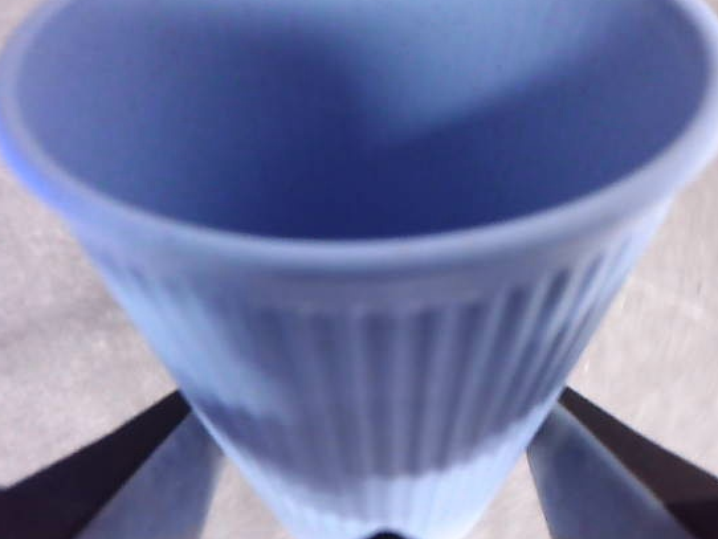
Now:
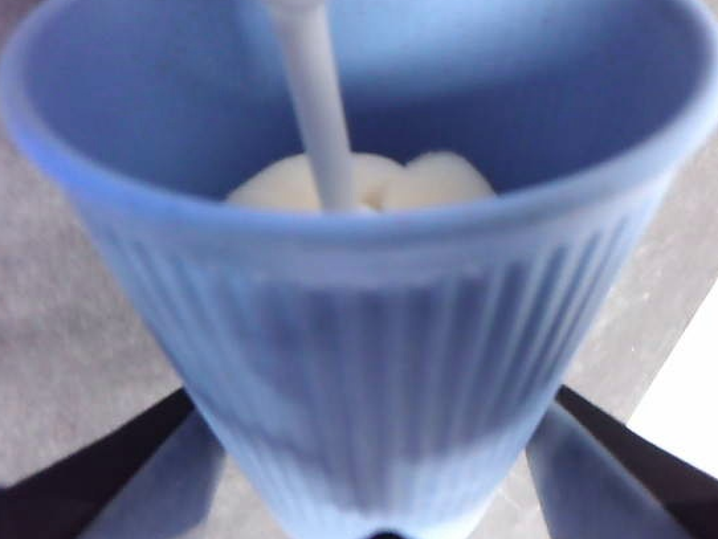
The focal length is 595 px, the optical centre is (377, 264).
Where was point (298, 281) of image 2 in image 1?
moved
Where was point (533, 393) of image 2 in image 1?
on the gripper
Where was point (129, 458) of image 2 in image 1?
on the gripper
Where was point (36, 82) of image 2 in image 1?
moved
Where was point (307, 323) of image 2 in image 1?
moved
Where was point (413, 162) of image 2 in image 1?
out of view
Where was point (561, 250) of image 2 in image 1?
moved
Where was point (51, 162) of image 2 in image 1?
moved
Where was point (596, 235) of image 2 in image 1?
moved
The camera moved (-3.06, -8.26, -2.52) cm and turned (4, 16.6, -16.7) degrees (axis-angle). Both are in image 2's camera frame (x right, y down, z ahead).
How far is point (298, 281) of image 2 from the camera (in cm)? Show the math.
Match in image 1: it moved, so can't triangulate
Depth ≈ 5.5 cm
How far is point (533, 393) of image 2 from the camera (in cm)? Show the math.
Match in image 1: it moves with the camera, so can't triangulate
Depth ≈ 8.3 cm
